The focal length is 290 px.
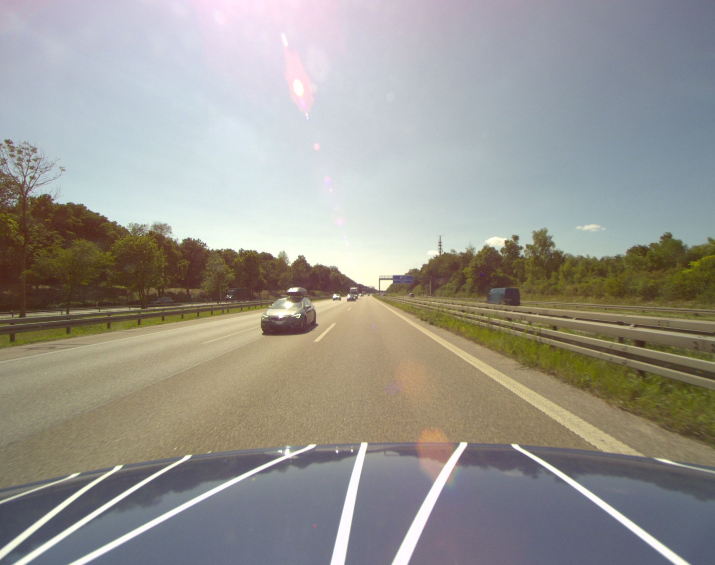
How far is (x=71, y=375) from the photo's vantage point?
21.8 ft

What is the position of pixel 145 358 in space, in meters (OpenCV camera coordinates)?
(-5.80, 2.11, 8.10)

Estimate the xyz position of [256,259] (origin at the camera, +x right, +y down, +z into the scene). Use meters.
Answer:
(-20.07, -4.45, 59.37)

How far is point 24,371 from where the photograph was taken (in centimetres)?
720

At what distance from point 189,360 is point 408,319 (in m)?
11.5

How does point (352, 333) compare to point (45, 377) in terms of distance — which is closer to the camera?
point (45, 377)

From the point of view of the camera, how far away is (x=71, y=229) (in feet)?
210

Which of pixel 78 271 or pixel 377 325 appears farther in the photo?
pixel 78 271

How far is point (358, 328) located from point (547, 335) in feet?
24.6

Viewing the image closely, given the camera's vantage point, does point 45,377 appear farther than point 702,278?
No

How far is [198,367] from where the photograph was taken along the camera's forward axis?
7.06 metres

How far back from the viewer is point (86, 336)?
1319cm

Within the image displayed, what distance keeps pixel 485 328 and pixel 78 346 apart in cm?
1415

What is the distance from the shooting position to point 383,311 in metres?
24.1

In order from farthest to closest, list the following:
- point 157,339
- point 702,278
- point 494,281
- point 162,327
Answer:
point 494,281, point 702,278, point 162,327, point 157,339

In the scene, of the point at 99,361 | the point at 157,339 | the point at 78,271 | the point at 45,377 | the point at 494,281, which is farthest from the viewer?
the point at 494,281

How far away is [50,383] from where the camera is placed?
602 cm

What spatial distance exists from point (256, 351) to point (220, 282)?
44744 mm

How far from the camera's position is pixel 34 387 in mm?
5752

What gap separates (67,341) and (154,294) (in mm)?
67343

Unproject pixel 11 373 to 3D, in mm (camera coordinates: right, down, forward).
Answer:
(-8117, 2137, 7011)

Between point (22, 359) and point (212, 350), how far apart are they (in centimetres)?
528

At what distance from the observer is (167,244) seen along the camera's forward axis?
204 feet
